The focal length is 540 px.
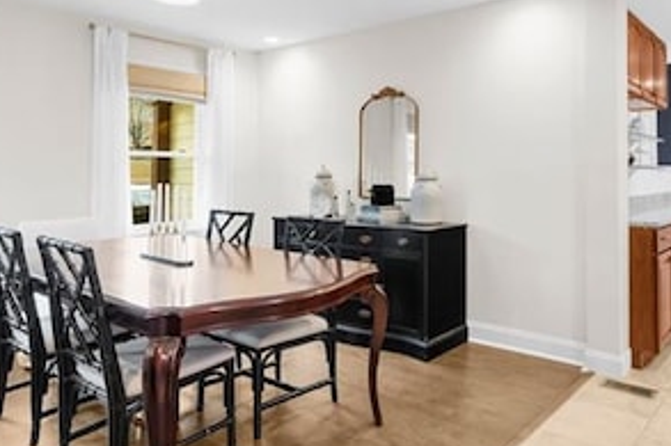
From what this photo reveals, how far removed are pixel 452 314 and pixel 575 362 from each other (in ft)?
2.91

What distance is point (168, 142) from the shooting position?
5391 millimetres

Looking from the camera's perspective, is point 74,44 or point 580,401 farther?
point 74,44

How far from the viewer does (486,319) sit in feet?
12.4

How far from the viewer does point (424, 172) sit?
410cm

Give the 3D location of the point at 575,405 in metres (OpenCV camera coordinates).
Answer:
(1.29, 0.97, 2.71)

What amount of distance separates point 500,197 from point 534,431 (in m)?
1.66

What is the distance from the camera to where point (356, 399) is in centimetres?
304

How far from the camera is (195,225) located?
5.45 m

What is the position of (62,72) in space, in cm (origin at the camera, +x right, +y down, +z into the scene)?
(-195, -116, 453)

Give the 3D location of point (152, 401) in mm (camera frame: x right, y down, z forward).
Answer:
(-549, 570, 1947)

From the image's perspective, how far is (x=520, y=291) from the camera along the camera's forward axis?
3.57m

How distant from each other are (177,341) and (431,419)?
1.38m

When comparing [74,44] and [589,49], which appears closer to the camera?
[589,49]

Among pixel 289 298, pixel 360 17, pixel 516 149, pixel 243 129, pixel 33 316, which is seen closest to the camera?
pixel 289 298

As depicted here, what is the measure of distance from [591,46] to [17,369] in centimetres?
420

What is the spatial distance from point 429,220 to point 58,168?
2.81 metres

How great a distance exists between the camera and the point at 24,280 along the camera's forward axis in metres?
2.60

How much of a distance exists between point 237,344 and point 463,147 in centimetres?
214

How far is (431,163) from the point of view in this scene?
13.3 feet

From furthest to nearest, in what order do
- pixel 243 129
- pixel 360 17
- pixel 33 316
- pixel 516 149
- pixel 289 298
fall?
pixel 243 129, pixel 360 17, pixel 516 149, pixel 33 316, pixel 289 298

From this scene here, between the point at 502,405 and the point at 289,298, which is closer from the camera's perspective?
the point at 289,298

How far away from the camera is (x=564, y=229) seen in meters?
3.32
